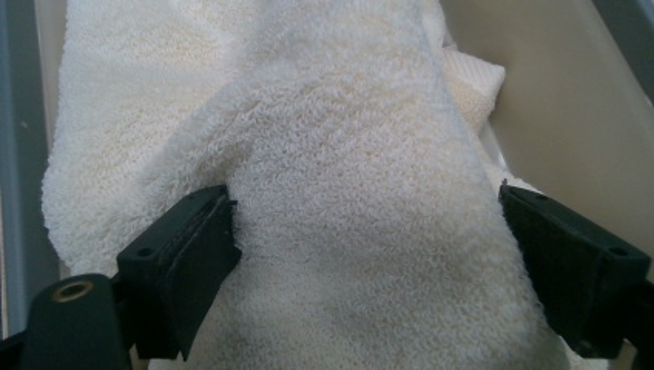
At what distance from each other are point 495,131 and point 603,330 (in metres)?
0.137

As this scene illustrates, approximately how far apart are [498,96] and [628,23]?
0.218ft

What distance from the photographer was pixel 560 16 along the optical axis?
0.423 feet

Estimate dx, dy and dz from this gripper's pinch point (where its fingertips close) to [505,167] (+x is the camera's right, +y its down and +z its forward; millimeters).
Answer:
(87, -17, 68)

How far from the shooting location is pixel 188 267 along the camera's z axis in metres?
0.070

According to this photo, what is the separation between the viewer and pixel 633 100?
111 millimetres

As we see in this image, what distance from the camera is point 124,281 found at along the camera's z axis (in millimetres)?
63

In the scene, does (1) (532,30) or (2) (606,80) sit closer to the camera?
(2) (606,80)

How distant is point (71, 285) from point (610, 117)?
0.166 metres

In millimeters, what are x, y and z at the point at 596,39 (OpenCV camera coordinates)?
(95, -52, 118)

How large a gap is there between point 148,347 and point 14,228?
0.169 ft

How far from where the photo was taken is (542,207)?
0.080m

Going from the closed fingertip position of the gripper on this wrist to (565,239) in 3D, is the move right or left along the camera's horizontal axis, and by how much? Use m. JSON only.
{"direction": "right", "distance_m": 0.041}

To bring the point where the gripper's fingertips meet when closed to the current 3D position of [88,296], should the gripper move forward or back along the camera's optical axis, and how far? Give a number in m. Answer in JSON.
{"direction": "back", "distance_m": 0.054}

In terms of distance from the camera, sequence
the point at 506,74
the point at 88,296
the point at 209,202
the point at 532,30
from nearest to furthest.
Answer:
the point at 88,296, the point at 209,202, the point at 532,30, the point at 506,74

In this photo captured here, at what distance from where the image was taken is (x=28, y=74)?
0.099 metres

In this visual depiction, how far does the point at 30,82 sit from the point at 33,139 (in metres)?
0.019

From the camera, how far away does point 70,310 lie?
5.7cm

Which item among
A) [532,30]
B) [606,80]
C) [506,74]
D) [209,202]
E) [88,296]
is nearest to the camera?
[88,296]

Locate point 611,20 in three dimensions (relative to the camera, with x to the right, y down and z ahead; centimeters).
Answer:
(9.6, -5.5, 11.2)

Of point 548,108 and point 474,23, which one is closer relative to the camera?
point 548,108

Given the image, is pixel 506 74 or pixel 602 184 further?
pixel 506 74

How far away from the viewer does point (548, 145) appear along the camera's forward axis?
15.1cm

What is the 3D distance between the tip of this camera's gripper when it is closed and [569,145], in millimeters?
99

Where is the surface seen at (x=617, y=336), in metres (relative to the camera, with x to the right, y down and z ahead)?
(0.057, 0.030, 0.065)

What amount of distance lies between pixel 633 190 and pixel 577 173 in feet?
0.074

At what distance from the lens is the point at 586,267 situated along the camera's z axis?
65mm
